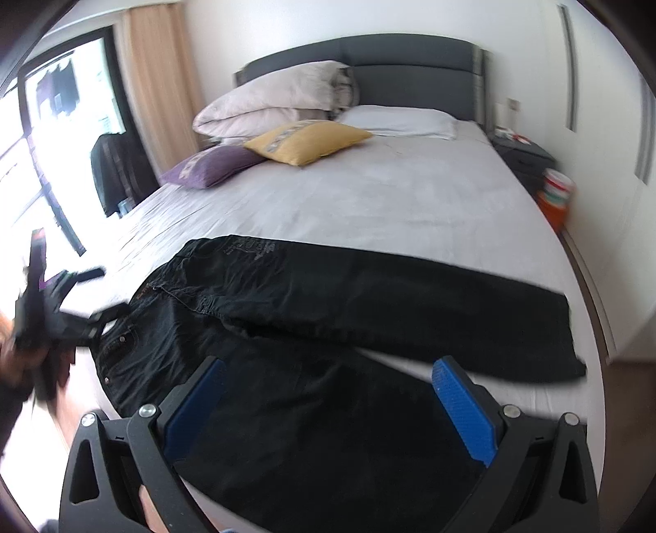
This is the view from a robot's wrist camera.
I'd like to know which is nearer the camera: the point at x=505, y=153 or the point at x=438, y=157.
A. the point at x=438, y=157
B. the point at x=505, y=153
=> A.
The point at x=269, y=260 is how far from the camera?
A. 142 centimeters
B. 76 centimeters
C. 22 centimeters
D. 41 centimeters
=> D.
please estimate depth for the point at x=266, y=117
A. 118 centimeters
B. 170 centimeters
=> A.
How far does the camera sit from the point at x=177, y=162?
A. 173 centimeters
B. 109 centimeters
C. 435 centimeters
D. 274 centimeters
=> A.
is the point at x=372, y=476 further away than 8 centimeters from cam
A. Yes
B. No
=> A.
